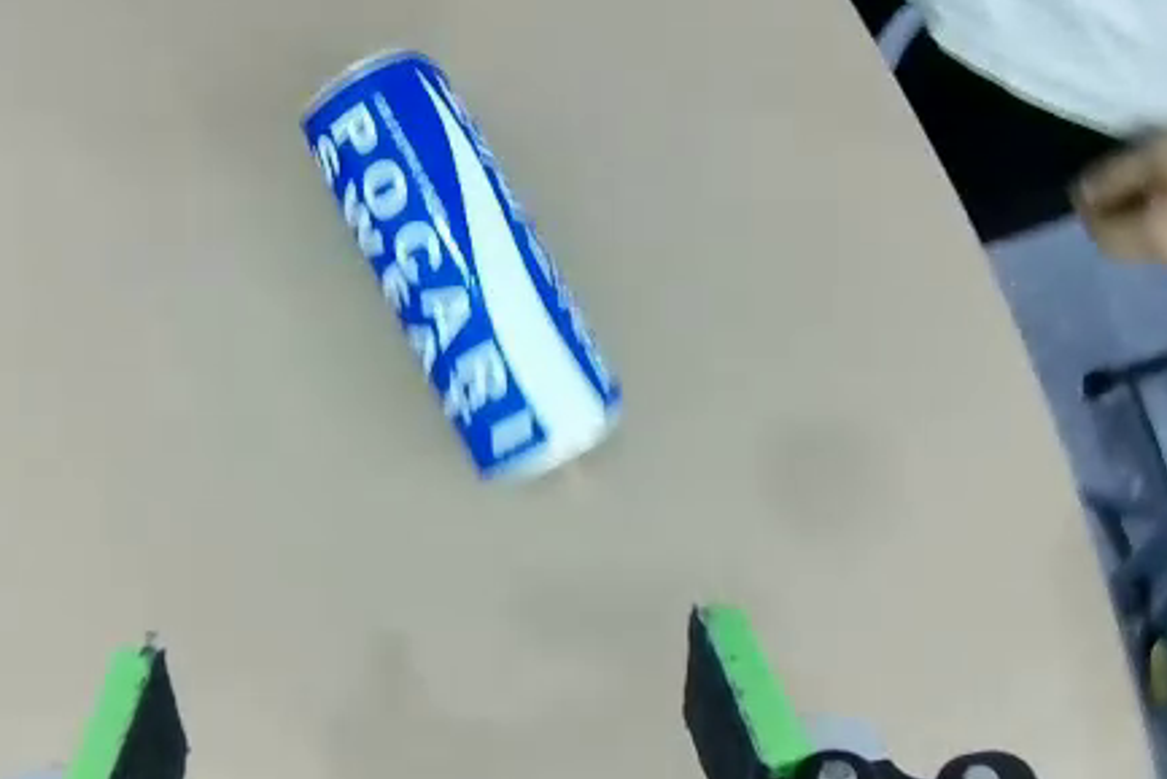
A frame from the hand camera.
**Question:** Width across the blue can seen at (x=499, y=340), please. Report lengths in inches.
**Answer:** 1.9 inches

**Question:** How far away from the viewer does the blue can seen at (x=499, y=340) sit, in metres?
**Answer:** 0.282 metres

